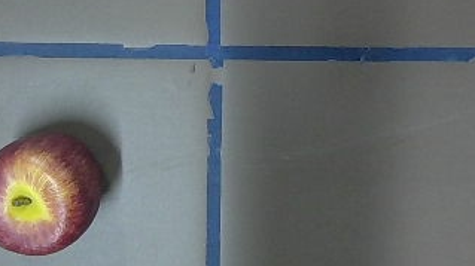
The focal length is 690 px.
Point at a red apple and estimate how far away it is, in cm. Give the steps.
Pixel: (39, 189)
Edges: (13, 143), (65, 246)
Apparent span = sqrt((65 - 13)^2 + (246 - 143)^2) = 115 px
Physical span: about 7.2 cm
Distance from the camera = focal length * physical span / apparent span = 690 * 7.2 / 115 = 43.2 cm
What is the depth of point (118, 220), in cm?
49.3
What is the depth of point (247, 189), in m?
0.49
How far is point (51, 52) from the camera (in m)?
0.47
